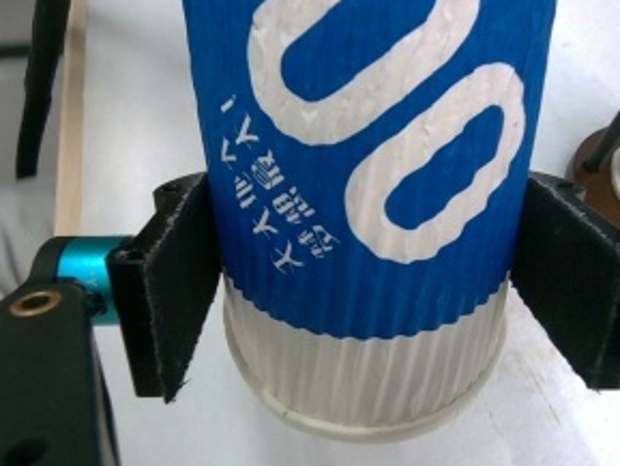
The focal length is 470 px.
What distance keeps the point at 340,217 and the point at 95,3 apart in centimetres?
33.1

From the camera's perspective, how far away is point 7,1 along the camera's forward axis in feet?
4.615

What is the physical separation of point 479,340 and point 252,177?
59 mm

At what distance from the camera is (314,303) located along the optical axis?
3.46 inches

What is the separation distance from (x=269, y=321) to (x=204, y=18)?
0.057 metres

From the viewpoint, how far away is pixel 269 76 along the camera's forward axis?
0.072 meters

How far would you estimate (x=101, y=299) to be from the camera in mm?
80

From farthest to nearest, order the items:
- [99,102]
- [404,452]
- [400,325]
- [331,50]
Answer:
1. [99,102]
2. [404,452]
3. [400,325]
4. [331,50]

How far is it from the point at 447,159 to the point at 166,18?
299 mm

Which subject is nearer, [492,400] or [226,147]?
[226,147]

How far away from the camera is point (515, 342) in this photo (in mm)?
183

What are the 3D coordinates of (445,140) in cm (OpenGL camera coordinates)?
(2.2, 1.5, -7.4)

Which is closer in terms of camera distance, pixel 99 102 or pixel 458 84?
pixel 458 84

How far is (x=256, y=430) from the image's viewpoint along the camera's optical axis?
0.536ft

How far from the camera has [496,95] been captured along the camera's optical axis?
7.3 centimetres

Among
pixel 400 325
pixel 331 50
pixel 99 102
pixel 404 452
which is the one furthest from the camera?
pixel 99 102

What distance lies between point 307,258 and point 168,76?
0.765 feet

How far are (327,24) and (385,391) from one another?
69mm

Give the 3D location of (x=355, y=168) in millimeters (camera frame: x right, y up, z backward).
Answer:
(7, 10, -75)

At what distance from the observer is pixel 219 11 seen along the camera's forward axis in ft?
0.234

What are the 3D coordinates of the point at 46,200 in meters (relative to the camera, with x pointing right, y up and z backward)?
(-0.179, 0.022, -0.322)

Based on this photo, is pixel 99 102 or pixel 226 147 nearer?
pixel 226 147

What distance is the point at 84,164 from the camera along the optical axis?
0.237 m
